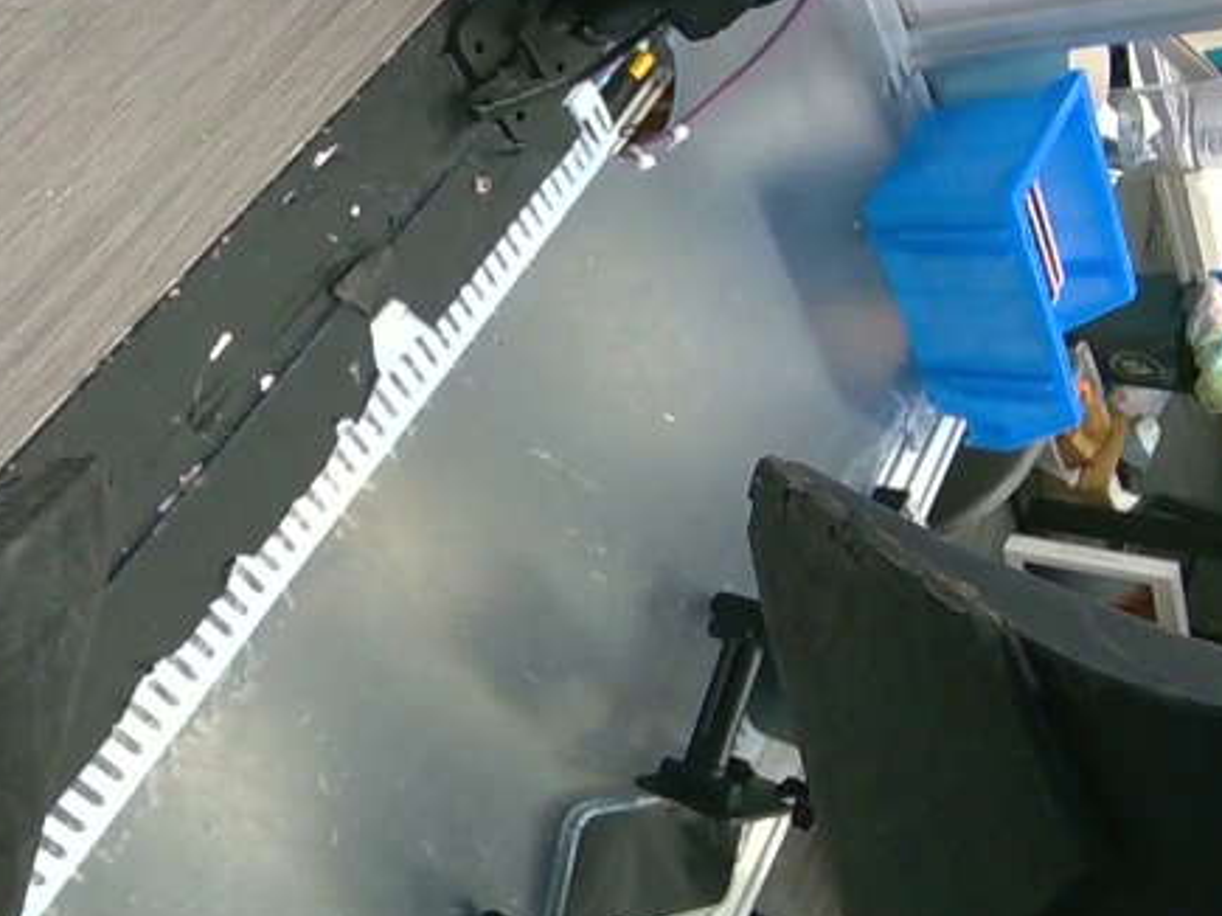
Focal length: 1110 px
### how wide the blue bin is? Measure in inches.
Approx. 7.4 inches

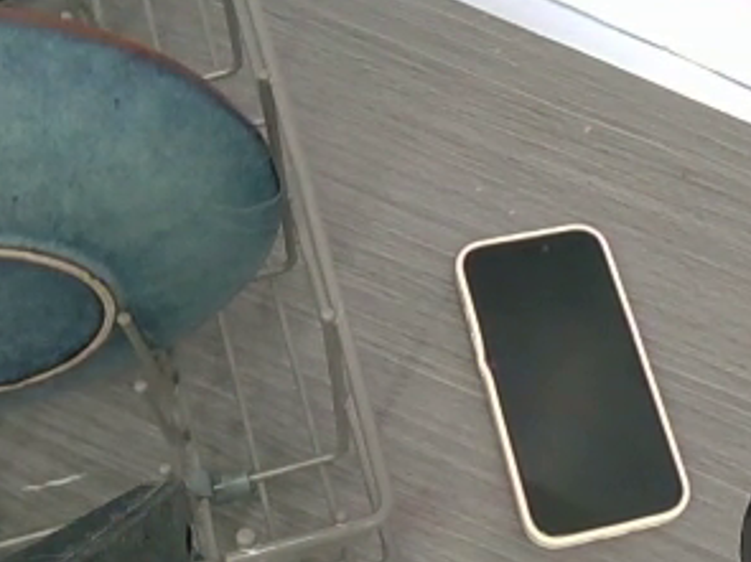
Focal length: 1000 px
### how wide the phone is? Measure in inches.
Approx. 3.0 inches

